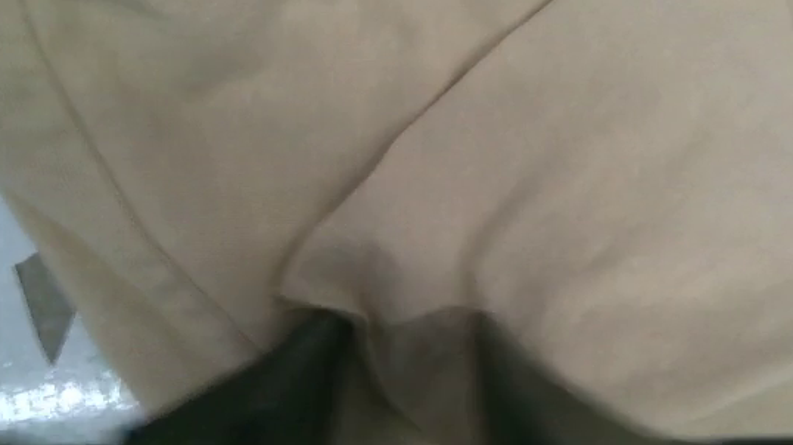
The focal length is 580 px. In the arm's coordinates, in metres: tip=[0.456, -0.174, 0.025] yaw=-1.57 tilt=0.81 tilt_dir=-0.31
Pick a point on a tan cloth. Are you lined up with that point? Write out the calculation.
Tan cloth: pixel (363, 95)
Going straight down, the gripper lands at: (405, 323)
Gap right in the picture ≈ -0.011 m
Gap up in the picture ≈ 0.057 m
Picture right, in the arm's axes = (cos(yaw), sin(yaw)) = (cos(-1.57), sin(-1.57)) = (0.001, -1.000)
Picture up, in the arm's axes = (-sin(yaw), cos(yaw)) = (1.000, 0.001)
Move = gap right × picture right + gap up × picture up = -0.011 × (0.001, -1.000) + 0.057 × (1.000, 0.001) = (0.057, 0.011) m
New position = tip + move = (0.456, -0.174) + (0.057, 0.011) = (0.513, -0.163) m
Length of the move = √(0.057² + 0.011²) = 0.058 m
Lined up (within 0.02 m)? 0.058 ≥ 0.02, so no
